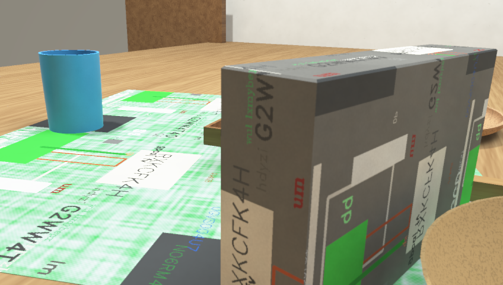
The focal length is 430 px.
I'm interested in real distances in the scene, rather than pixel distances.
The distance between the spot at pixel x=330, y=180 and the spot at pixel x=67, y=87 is 13.6 inches.
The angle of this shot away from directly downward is 73 degrees.
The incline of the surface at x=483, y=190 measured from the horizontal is 90 degrees.
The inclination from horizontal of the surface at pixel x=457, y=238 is 53 degrees.
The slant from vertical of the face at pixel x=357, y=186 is 0 degrees.
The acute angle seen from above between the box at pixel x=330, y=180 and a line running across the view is 47 degrees.
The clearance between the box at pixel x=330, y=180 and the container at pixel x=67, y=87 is 11.6 inches.
